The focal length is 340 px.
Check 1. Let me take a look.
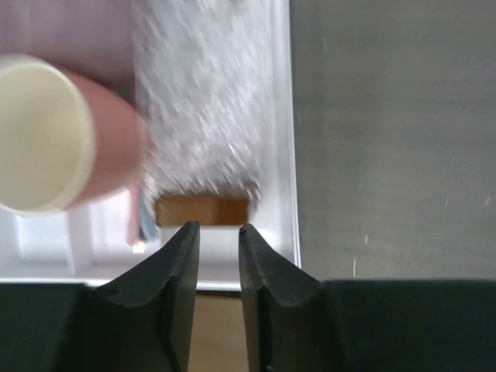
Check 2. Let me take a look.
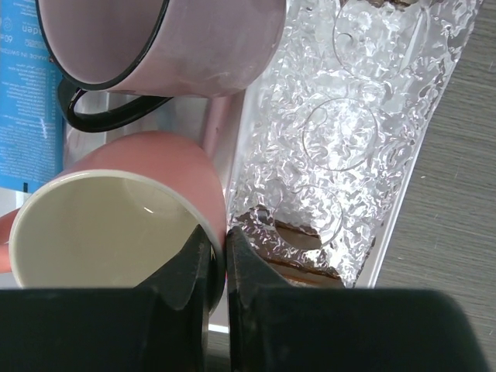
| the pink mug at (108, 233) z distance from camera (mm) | 159 |
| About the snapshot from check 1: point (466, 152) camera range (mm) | 254 |
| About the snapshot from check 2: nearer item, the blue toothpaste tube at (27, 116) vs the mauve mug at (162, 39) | mauve mug |
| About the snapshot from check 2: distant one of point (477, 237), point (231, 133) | point (477, 237) |
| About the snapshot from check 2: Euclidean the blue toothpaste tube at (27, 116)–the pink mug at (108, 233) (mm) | 85 |
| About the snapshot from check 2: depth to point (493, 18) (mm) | 218 |
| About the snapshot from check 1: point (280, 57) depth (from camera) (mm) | 254 |
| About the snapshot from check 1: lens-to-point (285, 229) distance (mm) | 272 |
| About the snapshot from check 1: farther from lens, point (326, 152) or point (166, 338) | point (326, 152) |
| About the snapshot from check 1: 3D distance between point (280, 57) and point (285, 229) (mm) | 133 |
